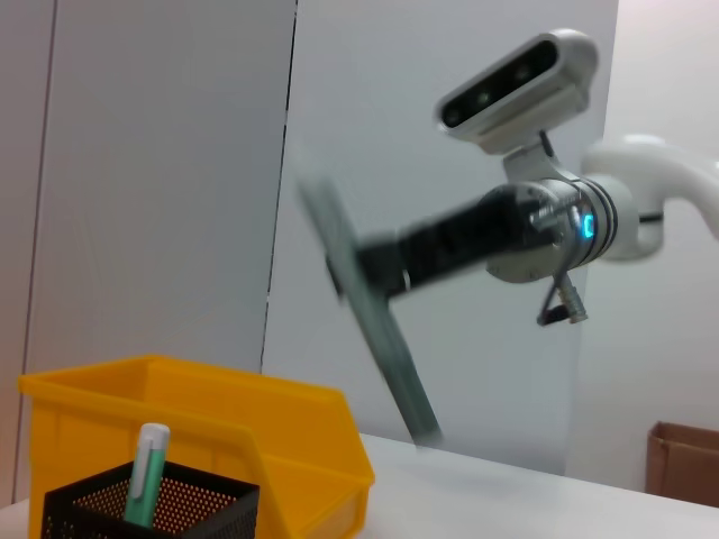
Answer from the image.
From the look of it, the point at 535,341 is 818 millimetres from the camera.
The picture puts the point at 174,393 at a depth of 576 millimetres.
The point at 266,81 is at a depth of 865 millimetres.
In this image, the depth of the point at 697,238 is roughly 2464 millimetres.
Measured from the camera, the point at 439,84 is 856 millimetres away.
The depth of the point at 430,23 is 862 millimetres.
